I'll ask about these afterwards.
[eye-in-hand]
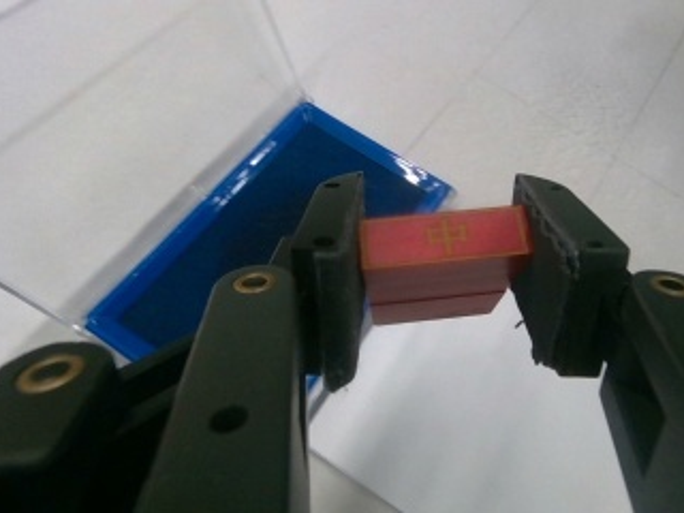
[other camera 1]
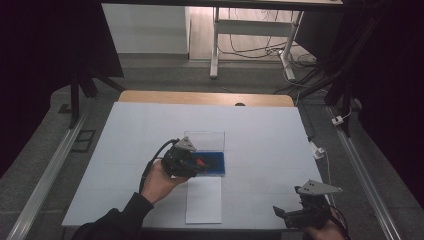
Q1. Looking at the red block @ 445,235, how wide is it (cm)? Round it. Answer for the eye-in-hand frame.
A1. 3

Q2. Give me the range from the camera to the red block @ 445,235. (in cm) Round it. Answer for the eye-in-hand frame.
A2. 10

